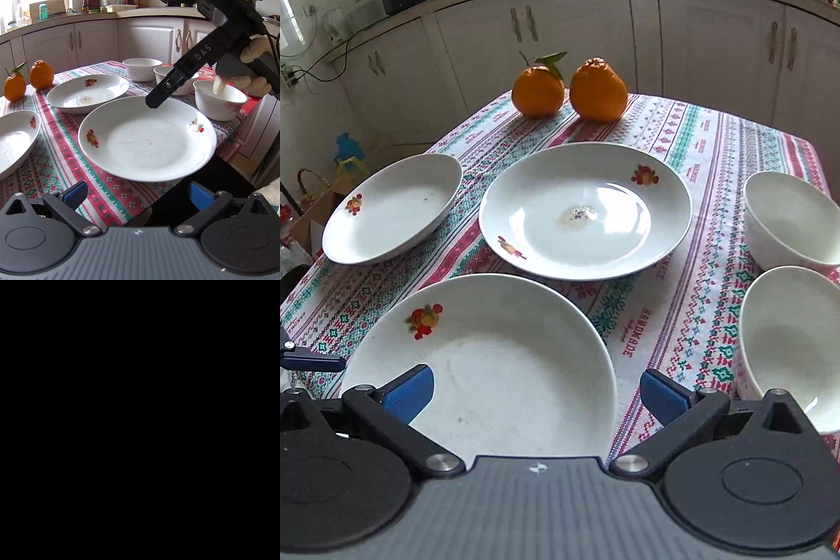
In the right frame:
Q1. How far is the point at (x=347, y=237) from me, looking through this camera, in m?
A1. The camera is 0.312 m from the point at (x=347, y=237).

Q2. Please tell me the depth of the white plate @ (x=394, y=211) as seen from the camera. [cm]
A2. Around 34.0 cm.

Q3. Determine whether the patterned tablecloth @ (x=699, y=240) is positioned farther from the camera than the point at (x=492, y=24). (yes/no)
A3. no

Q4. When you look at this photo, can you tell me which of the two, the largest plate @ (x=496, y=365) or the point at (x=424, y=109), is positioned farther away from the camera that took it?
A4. Farther: the point at (x=424, y=109)

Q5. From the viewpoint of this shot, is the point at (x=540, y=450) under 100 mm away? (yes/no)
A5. no

